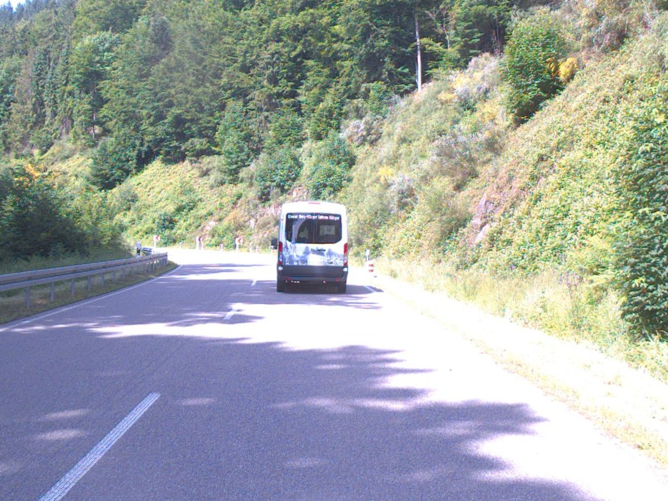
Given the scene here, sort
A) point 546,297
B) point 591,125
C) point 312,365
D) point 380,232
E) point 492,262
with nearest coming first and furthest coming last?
point 312,365, point 546,297, point 492,262, point 591,125, point 380,232

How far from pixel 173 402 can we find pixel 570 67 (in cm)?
3513

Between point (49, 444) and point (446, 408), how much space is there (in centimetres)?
346

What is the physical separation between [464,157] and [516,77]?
4983mm

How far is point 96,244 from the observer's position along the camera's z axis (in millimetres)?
49850

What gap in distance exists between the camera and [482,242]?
30085 millimetres

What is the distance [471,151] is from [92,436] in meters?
33.1

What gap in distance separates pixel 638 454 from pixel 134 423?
13.0ft

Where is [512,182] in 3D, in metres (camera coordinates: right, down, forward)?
(6.25, -2.28, 30.78)

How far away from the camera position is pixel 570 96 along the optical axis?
37.0 m

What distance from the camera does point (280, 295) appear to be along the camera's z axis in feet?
77.9

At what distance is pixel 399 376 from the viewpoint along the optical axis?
32.4 feet

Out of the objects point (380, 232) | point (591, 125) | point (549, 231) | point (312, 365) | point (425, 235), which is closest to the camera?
point (312, 365)

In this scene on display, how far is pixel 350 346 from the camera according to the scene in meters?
12.6

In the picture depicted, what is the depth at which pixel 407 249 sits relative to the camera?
42.7 m

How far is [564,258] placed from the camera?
67.4ft

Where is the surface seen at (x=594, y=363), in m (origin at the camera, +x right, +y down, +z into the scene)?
(3.13, 1.30, 10.60)

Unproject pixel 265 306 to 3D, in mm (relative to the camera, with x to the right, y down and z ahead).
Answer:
(-1528, 1194, 19633)

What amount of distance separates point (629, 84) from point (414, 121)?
46949 millimetres

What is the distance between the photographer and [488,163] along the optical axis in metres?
37.9

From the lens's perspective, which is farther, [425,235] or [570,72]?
[425,235]

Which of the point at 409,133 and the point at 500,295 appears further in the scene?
the point at 409,133

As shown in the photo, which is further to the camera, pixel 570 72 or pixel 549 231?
pixel 570 72
